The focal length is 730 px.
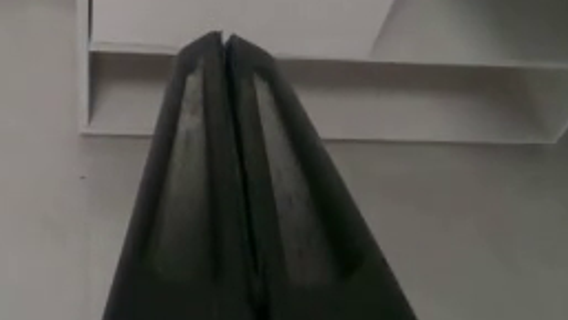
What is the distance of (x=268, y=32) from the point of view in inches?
20.26

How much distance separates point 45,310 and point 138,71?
0.731 feet

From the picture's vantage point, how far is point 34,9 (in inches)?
25.60

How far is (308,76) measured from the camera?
0.661 meters

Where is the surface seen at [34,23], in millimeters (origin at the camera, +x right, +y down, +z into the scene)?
(-233, -128, 643)

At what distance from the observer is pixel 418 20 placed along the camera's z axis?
581 millimetres

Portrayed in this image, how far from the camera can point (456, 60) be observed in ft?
1.878

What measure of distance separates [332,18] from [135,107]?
0.637ft

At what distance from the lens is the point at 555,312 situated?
24.64 inches

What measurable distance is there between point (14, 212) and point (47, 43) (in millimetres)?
173

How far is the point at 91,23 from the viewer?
19.01 inches

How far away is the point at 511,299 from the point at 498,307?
0.052 feet

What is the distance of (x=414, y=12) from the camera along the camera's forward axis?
0.585 m

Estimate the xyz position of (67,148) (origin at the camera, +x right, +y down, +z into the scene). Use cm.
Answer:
(-18.2, -0.9, 59.0)

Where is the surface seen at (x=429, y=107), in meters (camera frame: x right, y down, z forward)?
(0.129, -0.050, 0.688)

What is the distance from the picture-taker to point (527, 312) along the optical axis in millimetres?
620
